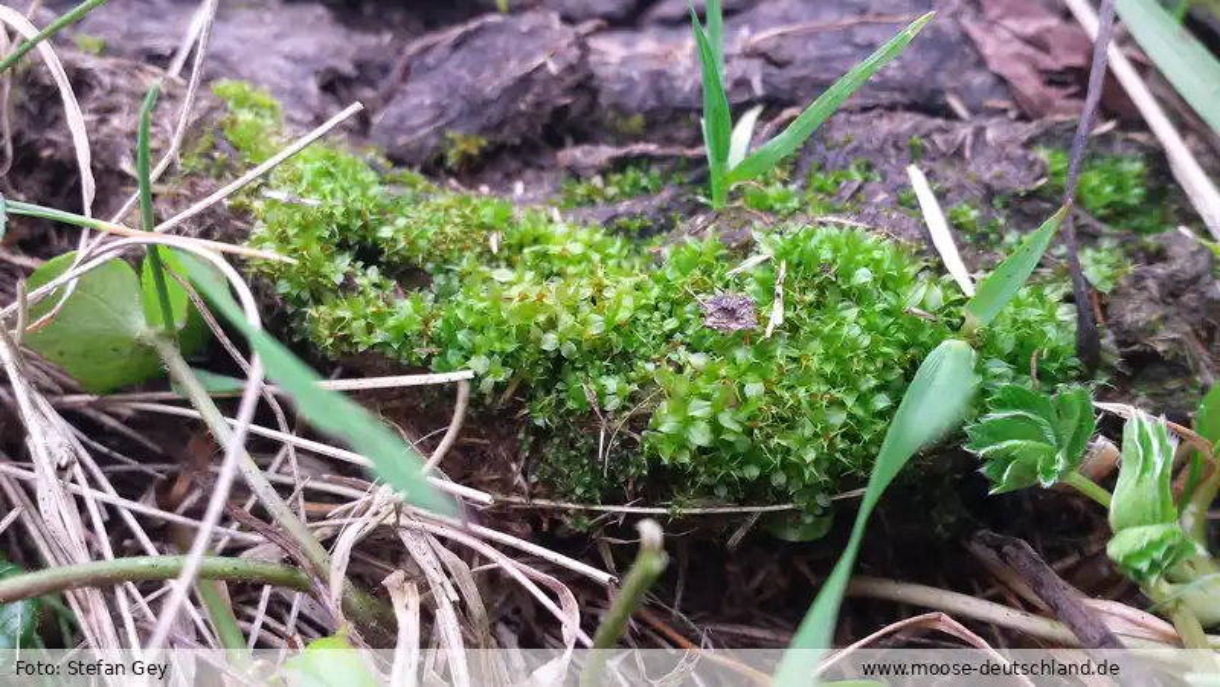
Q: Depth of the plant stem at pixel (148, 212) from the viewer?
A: 114 millimeters, roughly.
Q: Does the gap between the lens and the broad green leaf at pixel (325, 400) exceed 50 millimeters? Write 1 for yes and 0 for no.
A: 1
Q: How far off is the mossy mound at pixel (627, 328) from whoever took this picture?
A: 130 millimeters from the camera.
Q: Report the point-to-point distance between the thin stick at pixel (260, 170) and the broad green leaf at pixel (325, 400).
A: It's about 59 millimeters.
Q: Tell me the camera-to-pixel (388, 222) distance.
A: I'd say 149 millimeters.
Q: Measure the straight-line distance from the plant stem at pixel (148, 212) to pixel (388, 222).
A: approx 40 millimeters
